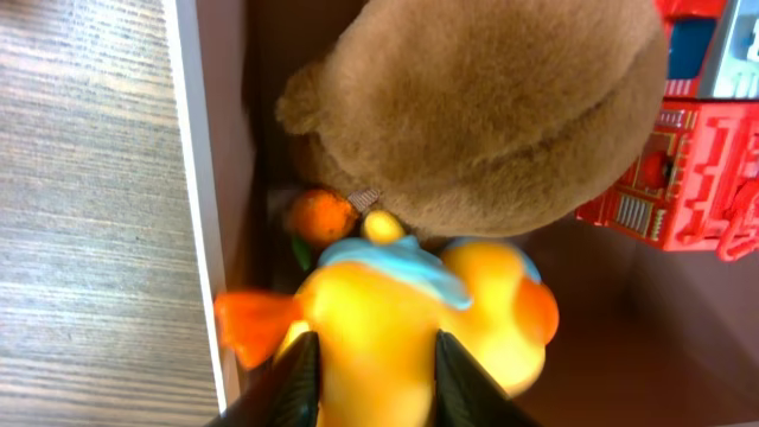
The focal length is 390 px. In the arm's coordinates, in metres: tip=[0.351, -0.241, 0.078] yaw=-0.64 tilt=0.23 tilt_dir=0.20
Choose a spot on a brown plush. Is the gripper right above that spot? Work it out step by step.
Brown plush: pixel (472, 108)
Spot straight below the gripper: (376, 350)
Offset right in the image ≈ 0.028 m
Offset up in the image ≈ 0.058 m
Image right, in the arm's axes = (cos(yaw), sin(yaw)) = (cos(-0.64), sin(-0.64)) = (0.802, -0.597)
Image up, in the arm's axes = (-sin(yaw), cos(yaw)) = (0.597, 0.802)
Move = offset right × image right + offset up × image up = 0.028 × (0.802, -0.597) + 0.058 × (0.597, 0.802) = (0.057, 0.030) m
New position = tip + move = (0.351, -0.241) + (0.057, 0.030) = (0.408, -0.211) m
Length of the move = √(0.057² + 0.030²) = 0.064 m
Lined up (within 0.02 m)? 0.064 ≥ 0.02, so no
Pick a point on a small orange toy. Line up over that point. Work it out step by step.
Small orange toy: pixel (325, 215)
Spot straight below the gripper: (376, 350)
Offset right in the image ≈ -0.011 m
Offset up in the image ≈ 0.022 m
Image right, in the arm's axes = (cos(yaw), sin(yaw)) = (cos(-0.64), sin(-0.64)) = (0.802, -0.597)
Image up, in the arm's axes = (-sin(yaw), cos(yaw)) = (0.597, 0.802)
Move = offset right × image right + offset up × image up = -0.011 × (0.802, -0.597) + 0.022 × (0.597, 0.802) = (0.004, 0.024) m
New position = tip + move = (0.351, -0.241) + (0.004, 0.024) = (0.355, -0.217) m
Length of the move = √(0.004² + 0.024²) = 0.024 m
Lined up before the move (within 0.02 m)? 0.024 ≥ 0.02, so no
